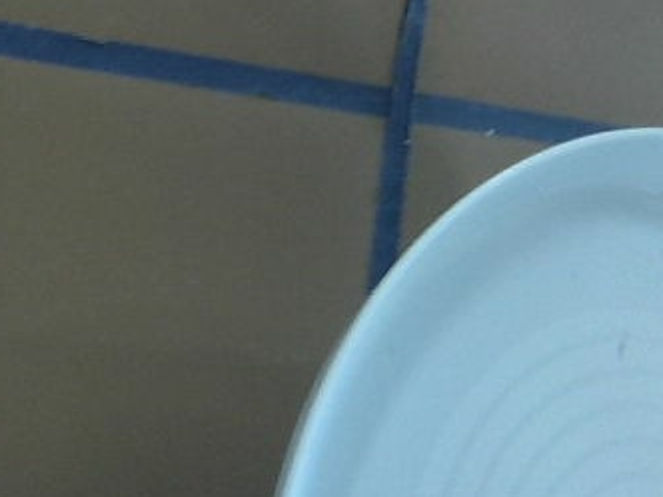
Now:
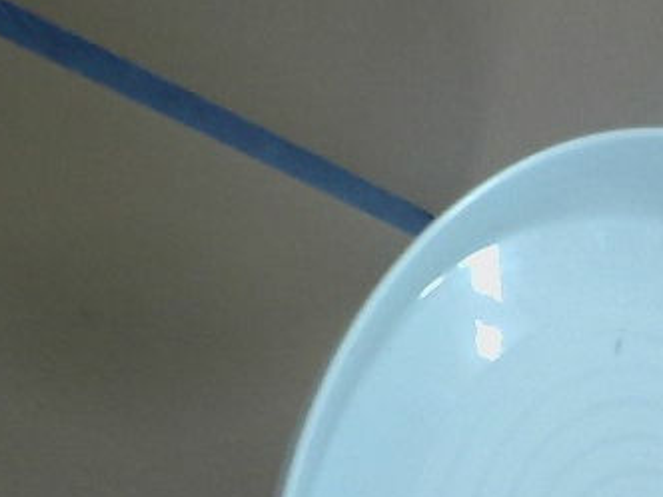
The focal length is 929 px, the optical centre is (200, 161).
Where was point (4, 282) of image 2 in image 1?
out of view
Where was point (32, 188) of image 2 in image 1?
out of view
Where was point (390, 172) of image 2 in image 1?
out of view
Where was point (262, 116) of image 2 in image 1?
out of view
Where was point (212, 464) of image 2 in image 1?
out of view
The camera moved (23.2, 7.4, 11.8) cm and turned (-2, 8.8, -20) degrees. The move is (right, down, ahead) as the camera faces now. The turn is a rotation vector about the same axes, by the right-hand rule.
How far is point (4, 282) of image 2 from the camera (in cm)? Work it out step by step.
In image 1: out of view, so can't triangulate
Depth ≈ 25.1 cm
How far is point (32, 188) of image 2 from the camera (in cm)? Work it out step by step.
In image 1: out of view, so can't triangulate
Depth ≈ 25.2 cm
